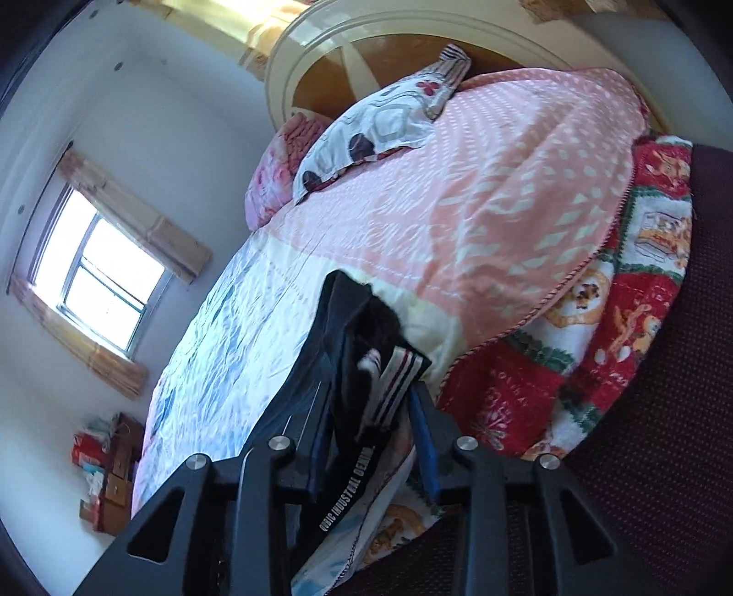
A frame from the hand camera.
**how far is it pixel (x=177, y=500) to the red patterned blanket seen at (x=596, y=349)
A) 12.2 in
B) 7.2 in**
B

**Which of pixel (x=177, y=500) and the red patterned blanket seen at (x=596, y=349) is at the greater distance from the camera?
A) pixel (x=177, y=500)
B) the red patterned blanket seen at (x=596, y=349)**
B

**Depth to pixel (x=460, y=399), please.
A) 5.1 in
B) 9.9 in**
A

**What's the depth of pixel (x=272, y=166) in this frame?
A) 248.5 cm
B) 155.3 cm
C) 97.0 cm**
C

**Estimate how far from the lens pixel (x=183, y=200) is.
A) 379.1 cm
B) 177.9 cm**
B

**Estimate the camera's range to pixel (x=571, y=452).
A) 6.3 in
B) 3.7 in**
B

